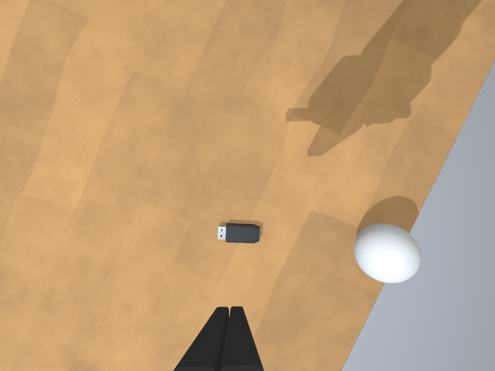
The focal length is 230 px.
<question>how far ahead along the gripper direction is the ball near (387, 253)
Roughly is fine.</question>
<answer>8 centimetres</answer>
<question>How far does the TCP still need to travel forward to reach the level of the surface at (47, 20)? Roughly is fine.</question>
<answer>12 centimetres</answer>
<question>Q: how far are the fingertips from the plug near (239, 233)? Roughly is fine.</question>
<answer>13 centimetres</answer>
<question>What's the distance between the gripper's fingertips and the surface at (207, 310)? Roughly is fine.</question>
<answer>16 centimetres</answer>
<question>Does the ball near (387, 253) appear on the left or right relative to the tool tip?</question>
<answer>right</answer>
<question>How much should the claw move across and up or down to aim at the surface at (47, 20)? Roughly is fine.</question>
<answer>19 centimetres to the left, 23 centimetres up</answer>
